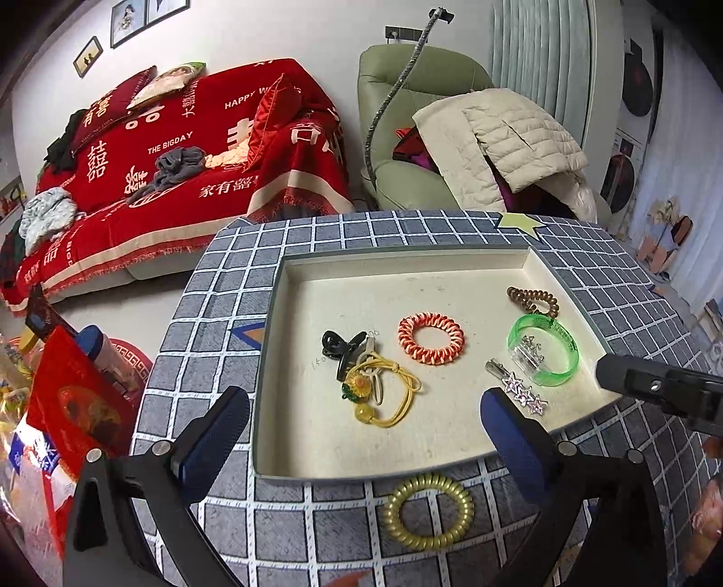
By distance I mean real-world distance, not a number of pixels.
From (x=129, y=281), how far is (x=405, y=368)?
1.40 metres

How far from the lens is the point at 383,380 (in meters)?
0.21

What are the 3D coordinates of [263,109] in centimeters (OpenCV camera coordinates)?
(-36.9, -72.6, 77.5)

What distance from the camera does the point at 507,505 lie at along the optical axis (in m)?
0.13

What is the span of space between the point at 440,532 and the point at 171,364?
0.26m

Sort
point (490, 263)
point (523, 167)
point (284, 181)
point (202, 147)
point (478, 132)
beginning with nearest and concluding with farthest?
point (490, 263), point (523, 167), point (478, 132), point (284, 181), point (202, 147)

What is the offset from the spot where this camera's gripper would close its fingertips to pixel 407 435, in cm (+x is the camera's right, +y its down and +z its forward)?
(3.0, 5.2, 4.6)

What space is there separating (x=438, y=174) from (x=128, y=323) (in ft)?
4.67

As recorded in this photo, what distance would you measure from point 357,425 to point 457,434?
71mm

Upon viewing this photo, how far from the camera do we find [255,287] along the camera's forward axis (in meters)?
0.29

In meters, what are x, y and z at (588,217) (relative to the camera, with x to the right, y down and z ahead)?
(0.673, -0.277, 0.608)

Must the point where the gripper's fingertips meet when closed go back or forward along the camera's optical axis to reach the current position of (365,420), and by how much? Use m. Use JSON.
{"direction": "forward", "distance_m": 0.049}

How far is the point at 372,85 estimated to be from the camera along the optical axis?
878mm

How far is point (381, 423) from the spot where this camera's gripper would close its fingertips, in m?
0.07

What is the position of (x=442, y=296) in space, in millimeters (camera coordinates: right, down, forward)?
(78, -12, 273)

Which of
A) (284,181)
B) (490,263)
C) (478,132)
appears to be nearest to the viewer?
(490,263)

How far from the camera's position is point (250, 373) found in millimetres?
214

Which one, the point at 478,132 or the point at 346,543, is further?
the point at 478,132

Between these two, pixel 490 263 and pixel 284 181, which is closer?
pixel 490 263

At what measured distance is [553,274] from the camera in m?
0.26

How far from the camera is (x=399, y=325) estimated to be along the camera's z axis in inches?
9.73

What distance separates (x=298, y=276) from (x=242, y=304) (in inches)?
2.63

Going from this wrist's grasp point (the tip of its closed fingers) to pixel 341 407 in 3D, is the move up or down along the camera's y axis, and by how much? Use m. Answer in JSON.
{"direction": "down", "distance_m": 0.036}

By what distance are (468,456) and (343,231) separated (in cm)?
30.7

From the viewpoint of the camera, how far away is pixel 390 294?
27.6 centimetres

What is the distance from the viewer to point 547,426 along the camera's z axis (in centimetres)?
17.0

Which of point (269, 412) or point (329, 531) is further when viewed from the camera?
point (269, 412)
